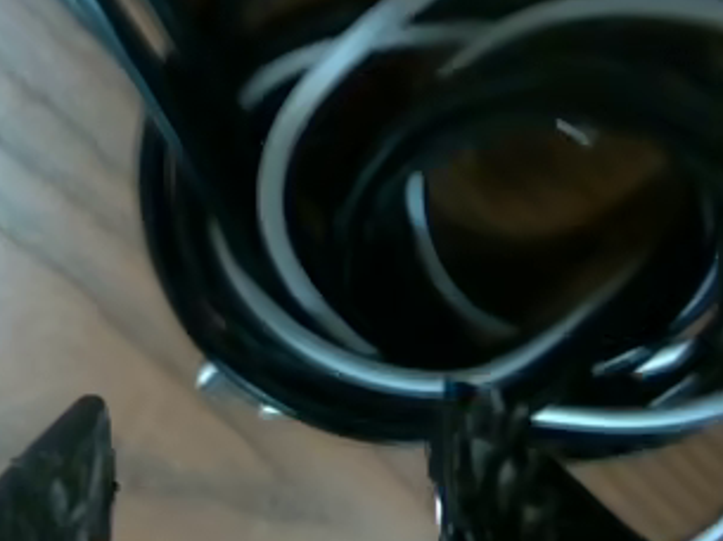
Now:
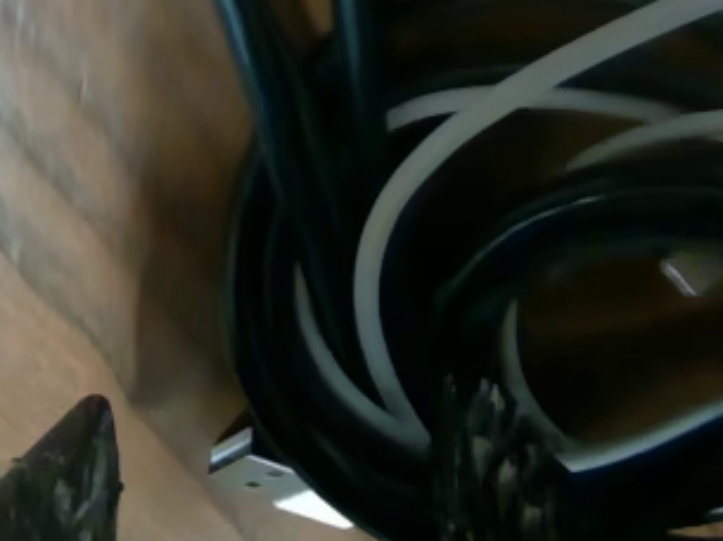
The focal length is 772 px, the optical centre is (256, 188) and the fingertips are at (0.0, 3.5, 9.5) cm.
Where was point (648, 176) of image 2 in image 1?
[484, 80]
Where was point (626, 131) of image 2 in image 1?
[463, 48]
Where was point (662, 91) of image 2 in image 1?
[482, 8]
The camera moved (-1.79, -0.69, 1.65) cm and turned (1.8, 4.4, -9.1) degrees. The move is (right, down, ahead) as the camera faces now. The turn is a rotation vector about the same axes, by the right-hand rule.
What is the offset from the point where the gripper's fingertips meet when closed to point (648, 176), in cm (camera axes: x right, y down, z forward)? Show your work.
Match in image 1: (484, 80)
Lens distortion: small
Corrected for the turn = (484, 80) rotated by (-1.8, -4.4, 9.1) degrees = (432, 138)
Parallax in x = 432 − 648 = -216 px
Pixels from centre = 432 − 256 = 176 px
Depth = (focal length × move right − pixels from centre × move ahead) ÷ parallax = (772 × (-1.79) − 176 × 1.65) ÷ (-216) = (-1381.88 − 290.4) ÷ (-216) = -1672.28 ÷ (-216) = 7.7 cm
Right of the camera = (x − centre x) × depth ÷ focal length = (648 − 256) × 7.7 ÷ 772 = 3.9 cm
Down from the camera = (y − centre y) × depth ÷ focal length = (176 − 188) × 7.7 ÷ 772 = -0.1 cm
From the fingertips = (right, down, depth) − fingertips = (3.9, -0.1, 7.7) − (0.0, 3.5, 9.5) = (3.9, -3.6, -1.8) cm
Between the fingers? no
